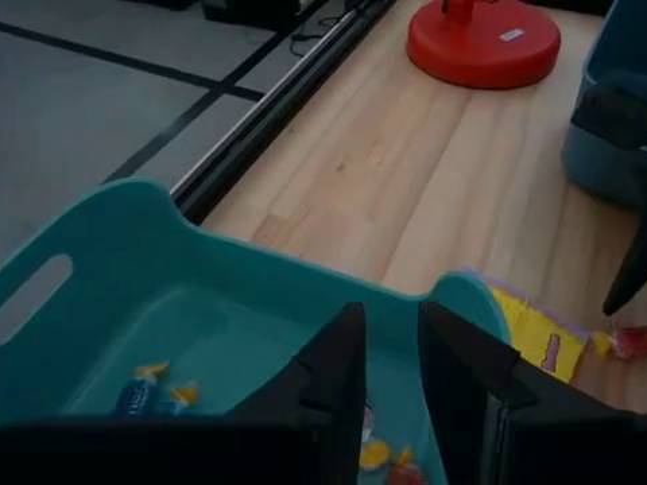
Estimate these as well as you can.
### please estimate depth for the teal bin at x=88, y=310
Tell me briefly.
Roughly 22.7 centimetres.

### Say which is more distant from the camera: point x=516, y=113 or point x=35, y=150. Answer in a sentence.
That would be point x=35, y=150.

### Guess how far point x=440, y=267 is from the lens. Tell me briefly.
27.3 centimetres, roughly.

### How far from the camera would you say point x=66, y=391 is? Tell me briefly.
About 22.2 centimetres from the camera.

